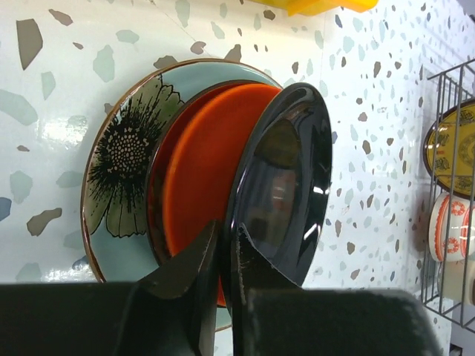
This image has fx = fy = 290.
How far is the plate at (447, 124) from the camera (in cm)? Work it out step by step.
Real size ≈ 12.4 cm
Opposite edges: (445, 189), (452, 108)
Apparent size = √((452 − 445)² + (189 − 108)²) = 81 px
Distance from the camera = focal length × real size ÷ apparent size = 290 × 12.4 ÷ 81 = 44.4 cm
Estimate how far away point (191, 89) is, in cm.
19.4
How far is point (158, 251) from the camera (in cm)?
16.0
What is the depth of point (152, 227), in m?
0.158
